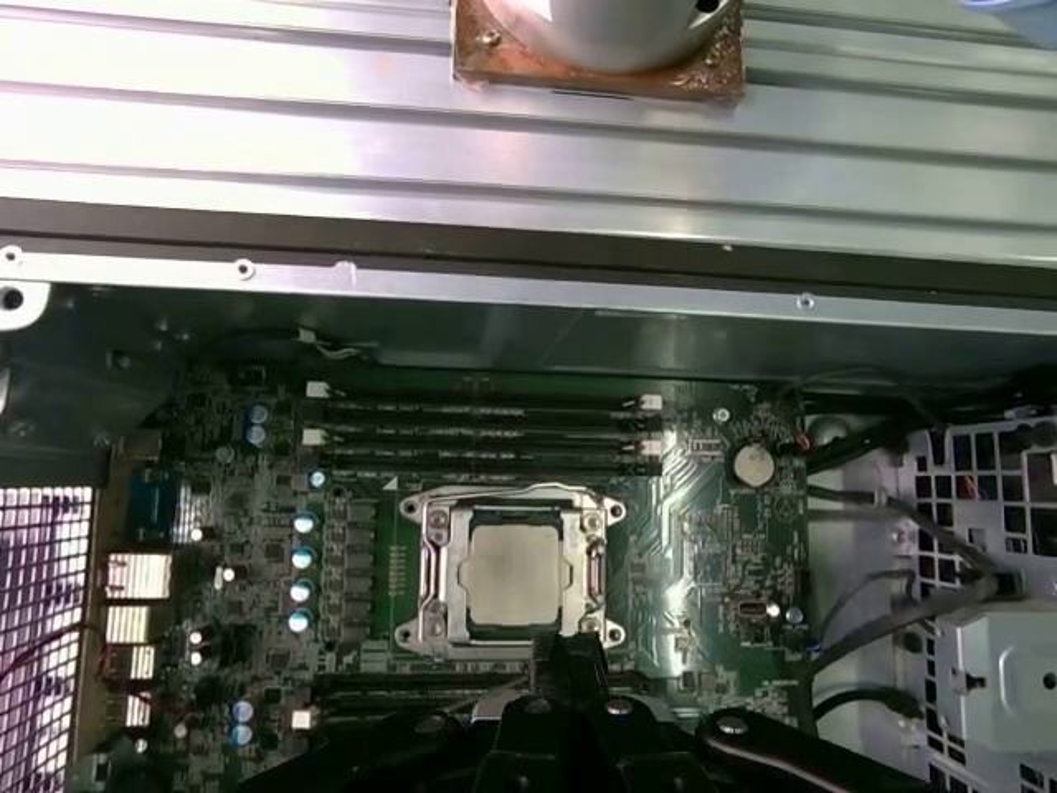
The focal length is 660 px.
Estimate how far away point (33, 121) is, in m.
0.32
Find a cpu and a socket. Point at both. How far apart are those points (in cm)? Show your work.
Cpu: pixel (514, 570), depth ≈ 29.0 cm
Socket: pixel (433, 567), depth ≈ 28.9 cm
Gap in the image plane ≈ 3.6 cm
Depth gap = 29.0 − 28.9 = 0.1 cm
Distance = √(gap in the image plane² + depth gap²) = √(3.6² + 0.1²) = 3.6 cm
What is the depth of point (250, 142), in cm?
33.1
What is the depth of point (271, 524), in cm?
28.7
